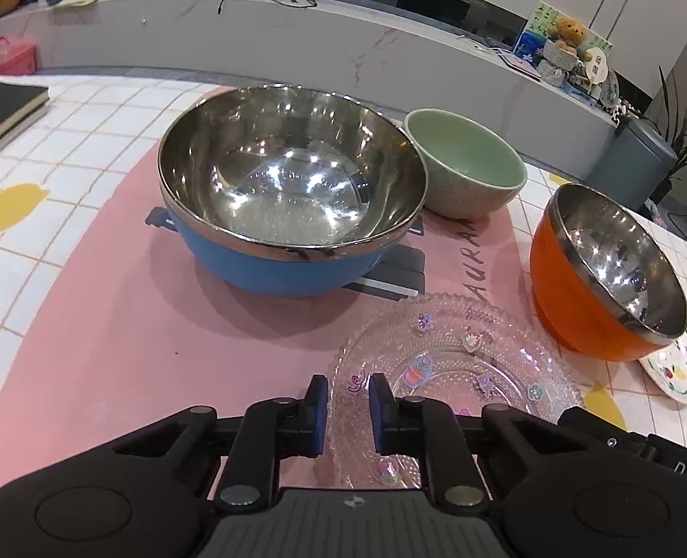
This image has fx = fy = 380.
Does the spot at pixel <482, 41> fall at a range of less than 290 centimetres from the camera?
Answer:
yes
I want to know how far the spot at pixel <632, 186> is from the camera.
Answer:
107.9 centimetres
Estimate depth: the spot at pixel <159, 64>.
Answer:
115.7 centimetres
